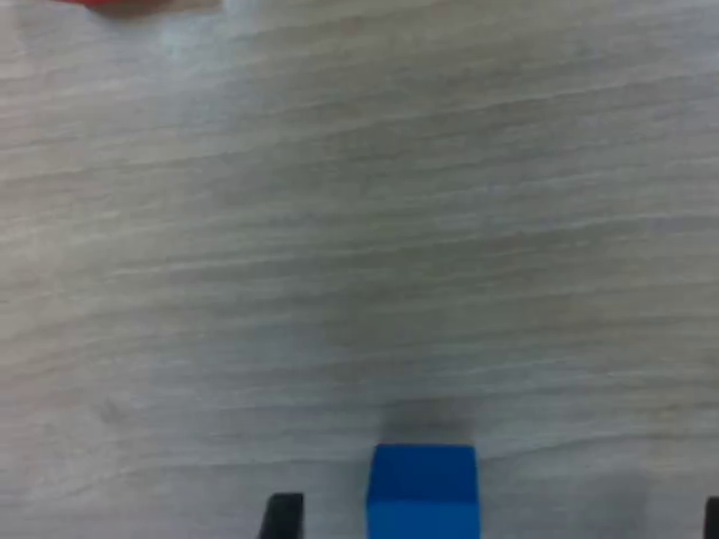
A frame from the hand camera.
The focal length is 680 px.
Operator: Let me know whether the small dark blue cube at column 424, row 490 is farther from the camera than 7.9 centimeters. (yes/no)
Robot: Yes
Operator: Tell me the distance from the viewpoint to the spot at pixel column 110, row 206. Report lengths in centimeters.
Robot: 17.2 centimeters from the camera.
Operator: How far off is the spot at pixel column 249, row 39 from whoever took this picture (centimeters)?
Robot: Roughly 15.7 centimeters.
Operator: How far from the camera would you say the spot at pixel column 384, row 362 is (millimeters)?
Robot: Close to 173 millimeters.
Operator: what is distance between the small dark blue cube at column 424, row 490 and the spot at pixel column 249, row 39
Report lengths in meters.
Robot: Somewhere around 0.110 meters.
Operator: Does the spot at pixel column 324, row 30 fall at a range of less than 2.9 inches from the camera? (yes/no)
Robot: No
